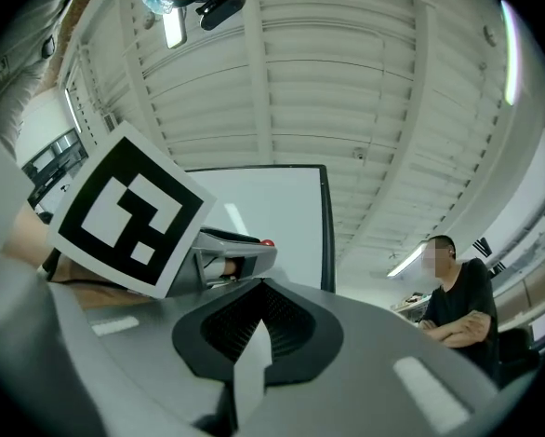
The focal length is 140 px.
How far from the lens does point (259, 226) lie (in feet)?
0.883

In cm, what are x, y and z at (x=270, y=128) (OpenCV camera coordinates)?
(-1.6, -92.0, 128.4)

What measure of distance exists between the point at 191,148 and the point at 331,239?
7.085 feet

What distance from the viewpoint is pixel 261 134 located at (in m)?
1.247

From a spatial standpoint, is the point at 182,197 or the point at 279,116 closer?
the point at 182,197

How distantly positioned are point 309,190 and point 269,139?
125.4 centimetres

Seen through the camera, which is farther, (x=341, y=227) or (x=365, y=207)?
(x=341, y=227)

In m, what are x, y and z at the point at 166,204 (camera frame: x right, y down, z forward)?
(-0.051, -0.006, 0.057)

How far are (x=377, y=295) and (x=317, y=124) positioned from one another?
3608mm

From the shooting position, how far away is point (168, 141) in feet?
5.346

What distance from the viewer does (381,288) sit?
8.856ft

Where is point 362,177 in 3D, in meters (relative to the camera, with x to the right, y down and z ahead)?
(1.082, -0.478, 1.506)

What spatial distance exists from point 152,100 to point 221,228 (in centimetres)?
236.1

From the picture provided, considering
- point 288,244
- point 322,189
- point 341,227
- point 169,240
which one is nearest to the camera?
point 169,240

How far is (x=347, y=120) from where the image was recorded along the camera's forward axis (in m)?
1.095

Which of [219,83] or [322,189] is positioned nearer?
[322,189]

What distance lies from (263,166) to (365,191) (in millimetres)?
1730

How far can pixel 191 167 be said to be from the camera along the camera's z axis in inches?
75.68

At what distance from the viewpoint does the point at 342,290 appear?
283.7 centimetres

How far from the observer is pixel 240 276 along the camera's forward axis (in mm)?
115

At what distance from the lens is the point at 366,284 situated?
2816 mm

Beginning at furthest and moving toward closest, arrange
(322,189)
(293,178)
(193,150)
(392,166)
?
(193,150)
(392,166)
(293,178)
(322,189)

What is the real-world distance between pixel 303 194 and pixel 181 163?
233.2 centimetres
